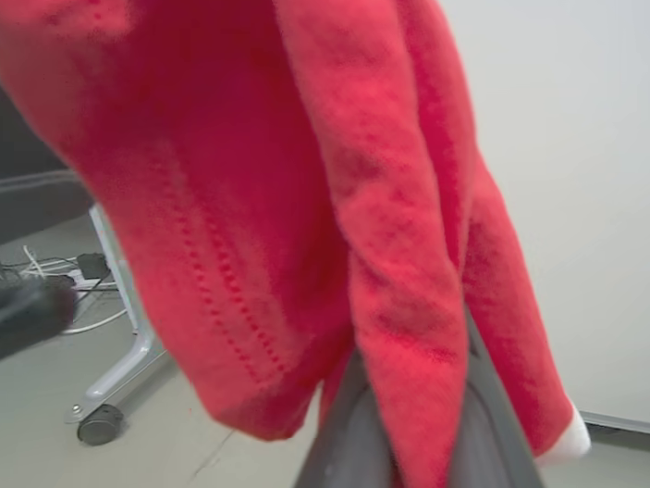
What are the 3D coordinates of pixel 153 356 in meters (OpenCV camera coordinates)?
(-0.299, 0.201, 0.876)

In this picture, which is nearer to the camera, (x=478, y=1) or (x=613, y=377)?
(x=478, y=1)

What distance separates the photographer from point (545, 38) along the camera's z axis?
403 millimetres

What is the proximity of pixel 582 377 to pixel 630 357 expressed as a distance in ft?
0.23

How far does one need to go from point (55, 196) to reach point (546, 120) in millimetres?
443

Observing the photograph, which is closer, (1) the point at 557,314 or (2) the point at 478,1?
(2) the point at 478,1

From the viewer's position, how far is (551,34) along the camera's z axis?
0.40m

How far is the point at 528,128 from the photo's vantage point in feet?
1.46

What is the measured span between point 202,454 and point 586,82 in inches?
28.85

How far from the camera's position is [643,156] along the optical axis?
401 mm

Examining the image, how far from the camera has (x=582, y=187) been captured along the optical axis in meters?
0.44

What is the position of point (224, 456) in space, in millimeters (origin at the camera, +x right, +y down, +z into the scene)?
(-153, 327, 722)

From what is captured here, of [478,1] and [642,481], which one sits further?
[642,481]

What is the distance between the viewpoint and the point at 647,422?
52.3cm

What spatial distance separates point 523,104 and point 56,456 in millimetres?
859

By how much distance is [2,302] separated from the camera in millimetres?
128

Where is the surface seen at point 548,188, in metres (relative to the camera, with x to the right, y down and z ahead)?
(0.242, -0.062, 0.460)

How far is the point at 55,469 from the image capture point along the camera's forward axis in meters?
0.76

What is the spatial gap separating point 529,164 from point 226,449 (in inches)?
24.22

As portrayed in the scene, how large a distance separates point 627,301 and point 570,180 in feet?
0.55

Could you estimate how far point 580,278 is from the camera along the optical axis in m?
0.48
